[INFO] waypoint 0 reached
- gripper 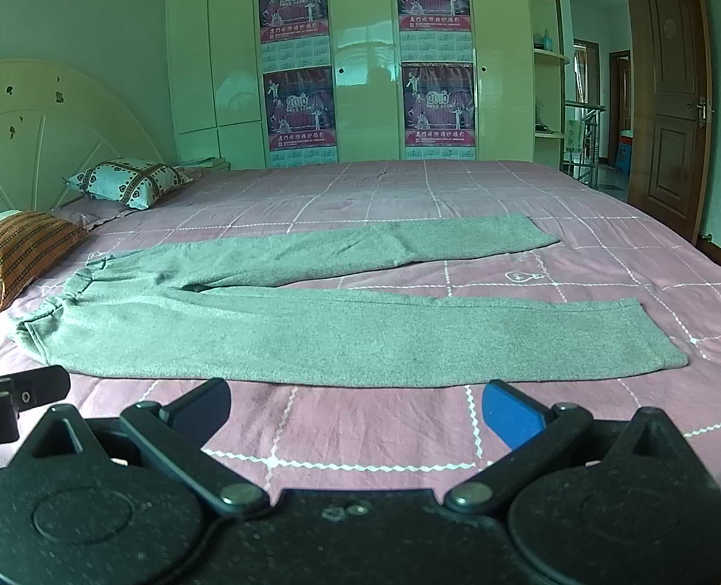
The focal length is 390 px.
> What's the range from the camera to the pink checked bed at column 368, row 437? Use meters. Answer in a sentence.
Relative to the camera, the pink checked bed at column 368, row 437 sits at a depth of 0.28 m.
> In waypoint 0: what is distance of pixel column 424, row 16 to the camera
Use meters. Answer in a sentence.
From the lens, pixel column 424, row 16 is about 1.63 m away.
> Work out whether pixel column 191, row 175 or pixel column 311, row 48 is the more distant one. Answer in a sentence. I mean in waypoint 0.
Of pixel column 191, row 175 and pixel column 311, row 48, the more remote from the camera is pixel column 311, row 48.
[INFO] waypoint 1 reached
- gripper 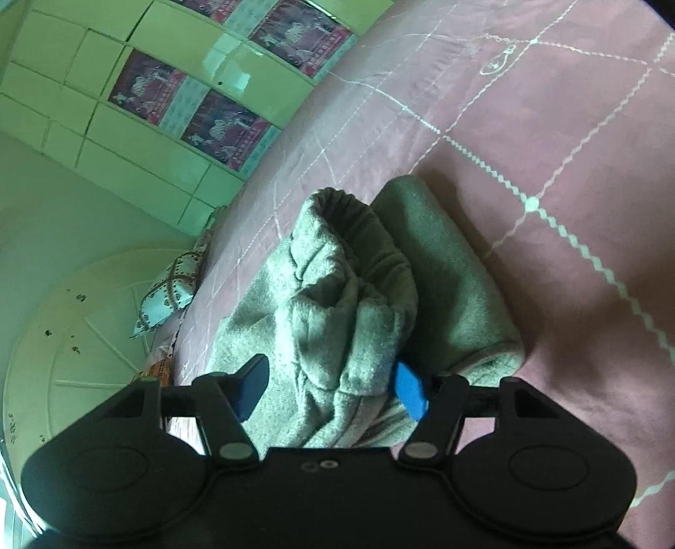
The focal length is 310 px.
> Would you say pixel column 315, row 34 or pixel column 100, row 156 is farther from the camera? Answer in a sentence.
Of pixel column 315, row 34 and pixel column 100, row 156, the more remote from the camera is pixel column 100, row 156.
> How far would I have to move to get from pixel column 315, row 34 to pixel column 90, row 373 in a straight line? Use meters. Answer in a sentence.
From pixel column 315, row 34 to pixel column 90, row 373 it is 2.02 m.
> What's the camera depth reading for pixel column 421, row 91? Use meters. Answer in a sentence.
From where the picture was taken, pixel column 421, row 91 is about 0.32 m away.
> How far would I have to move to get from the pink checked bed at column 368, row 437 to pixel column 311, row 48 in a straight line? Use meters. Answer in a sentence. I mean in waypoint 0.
From the pink checked bed at column 368, row 437 to pixel column 311, row 48 it is 2.04 m.
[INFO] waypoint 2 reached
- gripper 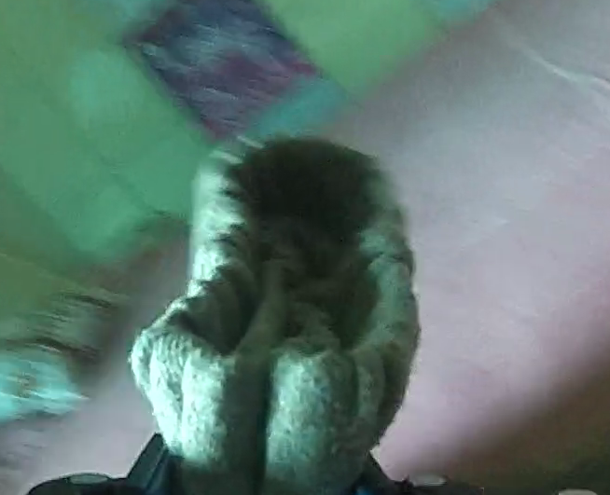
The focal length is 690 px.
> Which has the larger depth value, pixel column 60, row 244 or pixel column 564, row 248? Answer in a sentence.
Given pixel column 60, row 244 and pixel column 564, row 248, the farther one from the lens is pixel column 60, row 244.
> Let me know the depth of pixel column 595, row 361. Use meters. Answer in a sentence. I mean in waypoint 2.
The camera is separated from pixel column 595, row 361 by 0.36 m.
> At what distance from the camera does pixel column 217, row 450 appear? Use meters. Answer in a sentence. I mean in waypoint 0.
From the lens, pixel column 217, row 450 is about 0.27 m away.
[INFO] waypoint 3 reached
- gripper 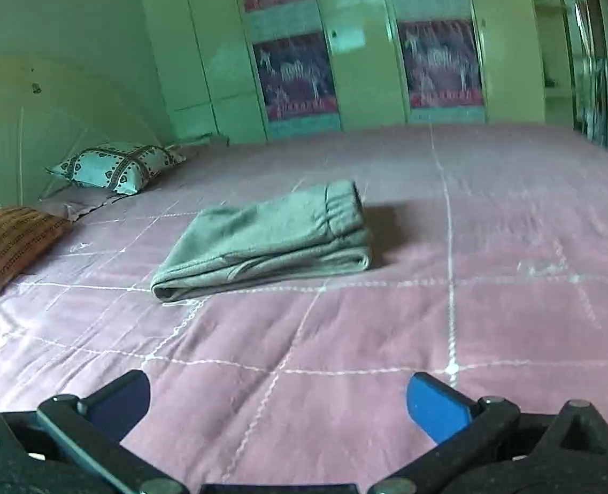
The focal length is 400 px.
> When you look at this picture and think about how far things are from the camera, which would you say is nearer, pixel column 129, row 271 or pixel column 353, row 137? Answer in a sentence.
Pixel column 129, row 271 and pixel column 353, row 137 differ in depth, and the closer of them is pixel column 129, row 271.
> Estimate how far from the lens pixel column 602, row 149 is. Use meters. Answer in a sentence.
From the viewpoint of this photo, pixel column 602, row 149 is 0.83 m away.
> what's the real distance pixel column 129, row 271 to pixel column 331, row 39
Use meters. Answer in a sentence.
In the real scene, pixel column 129, row 271 and pixel column 331, row 39 are separated by 1.65 m, point to point.
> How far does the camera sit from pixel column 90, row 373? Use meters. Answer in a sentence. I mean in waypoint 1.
The camera sees pixel column 90, row 373 at a depth of 0.99 m.
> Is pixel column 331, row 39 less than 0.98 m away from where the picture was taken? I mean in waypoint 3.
no
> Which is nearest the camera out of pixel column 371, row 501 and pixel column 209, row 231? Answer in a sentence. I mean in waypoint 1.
Of pixel column 371, row 501 and pixel column 209, row 231, the shallower in depth is pixel column 371, row 501.
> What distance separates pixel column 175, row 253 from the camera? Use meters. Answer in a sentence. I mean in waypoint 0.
The camera depth at pixel column 175, row 253 is 0.68 m.
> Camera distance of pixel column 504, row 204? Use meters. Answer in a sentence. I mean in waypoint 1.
From the lens, pixel column 504, row 204 is about 0.16 m away.
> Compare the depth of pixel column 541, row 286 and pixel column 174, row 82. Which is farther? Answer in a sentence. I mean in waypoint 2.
Measured from the camera, the farther of pixel column 541, row 286 and pixel column 174, row 82 is pixel column 174, row 82.
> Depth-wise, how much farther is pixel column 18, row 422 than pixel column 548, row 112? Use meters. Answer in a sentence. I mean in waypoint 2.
Relative to the camera, pixel column 18, row 422 is deeper than pixel column 548, row 112 by 0.41 m.
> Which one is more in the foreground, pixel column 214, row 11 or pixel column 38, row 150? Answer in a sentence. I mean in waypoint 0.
Of pixel column 214, row 11 and pixel column 38, row 150, the lower depth value goes to pixel column 38, row 150.
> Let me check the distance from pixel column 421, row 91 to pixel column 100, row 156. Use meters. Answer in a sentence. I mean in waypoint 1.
The direct distance between pixel column 421, row 91 and pixel column 100, row 156 works out to 2.15 m.
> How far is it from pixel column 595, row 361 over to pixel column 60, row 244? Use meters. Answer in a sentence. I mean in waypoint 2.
The straight-line distance between pixel column 595, row 361 and pixel column 60, row 244 is 2.05 m.
